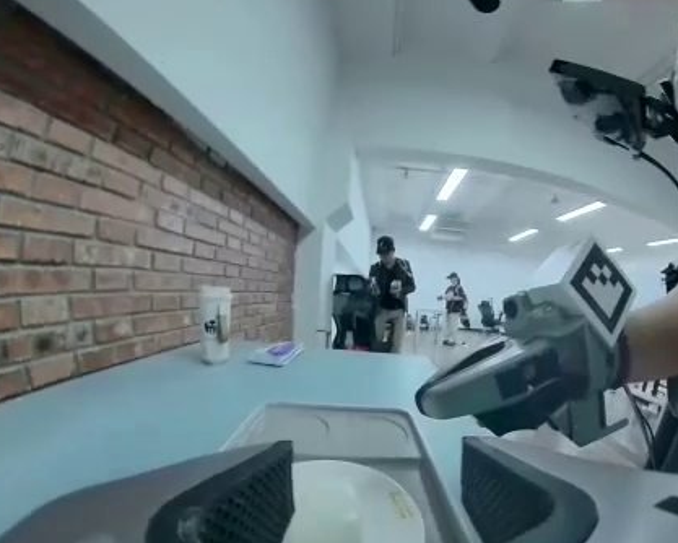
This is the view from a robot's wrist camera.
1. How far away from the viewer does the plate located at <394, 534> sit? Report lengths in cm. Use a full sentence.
The plate located at <394, 534> appears at a camera distance of 12.0 cm.
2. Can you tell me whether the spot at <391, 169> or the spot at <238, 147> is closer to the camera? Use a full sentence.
Looking at the spot at <391, 169> and the spot at <238, 147>, what sits nearer the lens is the spot at <238, 147>.
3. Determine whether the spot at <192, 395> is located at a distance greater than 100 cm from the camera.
No.
